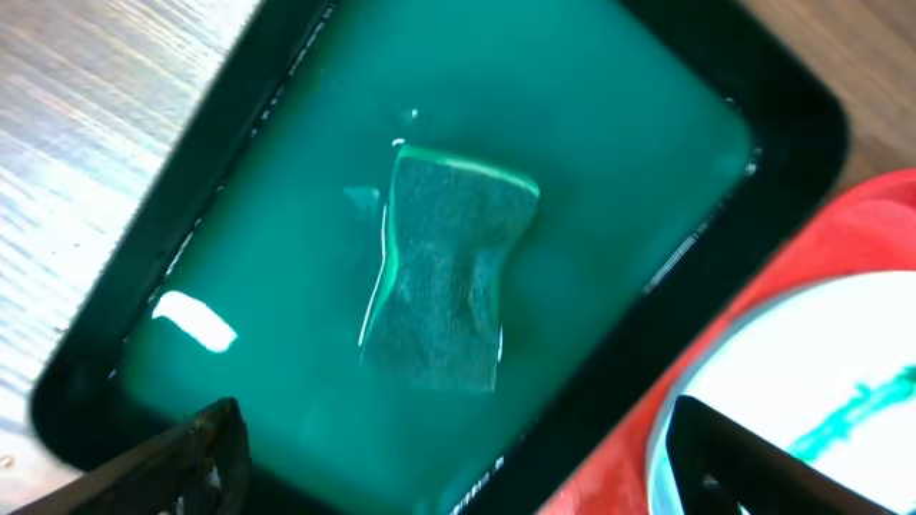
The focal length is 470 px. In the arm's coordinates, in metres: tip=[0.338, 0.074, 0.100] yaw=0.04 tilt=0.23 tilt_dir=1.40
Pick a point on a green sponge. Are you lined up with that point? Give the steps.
Green sponge: pixel (447, 269)
Spot straight below the gripper: (447, 294)
Error right in the picture ≈ 0.000 m
Error up in the picture ≈ 0.010 m
Picture right, in the arm's axes = (cos(yaw), sin(yaw)) = (cos(0.04), sin(0.04)) = (0.999, 0.040)
Picture up, in the arm's axes = (-sin(yaw), cos(yaw)) = (-0.040, 0.999)
Move = error right * picture right + error up * picture up = 0.000 * (0.999, 0.040) + 0.010 * (-0.040, 0.999) = (0.000, 0.010) m
Target = tip + move = (0.338, 0.074) + (0.000, 0.010) = (0.338, 0.084) m
Distance to move = sqrt(0.000^2 + 0.010^2) = 0.010 m
Lined up (within 0.02 m)? 0.010 < 0.02, so yes
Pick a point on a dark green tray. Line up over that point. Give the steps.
Dark green tray: pixel (286, 186)
Spot straight below the gripper: (447, 294)
Error right in the picture ≈ -0.064 m
Error up in the picture ≈ 0.040 m
Picture right, in the arm's axes = (cos(yaw), sin(yaw)) = (cos(0.04), sin(0.04)) = (0.999, 0.040)
Picture up, in the arm's axes = (-sin(yaw), cos(yaw)) = (-0.040, 0.999)
Move = error right * picture right + error up * picture up = -0.064 * (0.999, 0.040) + 0.040 * (-0.040, 0.999) = (-0.066, 0.037) m
Target = tip + move = (0.338, 0.074) + (-0.066, 0.037) = (0.272, 0.111) m
Distance to move = sqrt((-0.066)^2 + 0.037^2) = 0.076 m
Lined up before moving (within 0.02 m)? 0.076 >= 0.02, so no
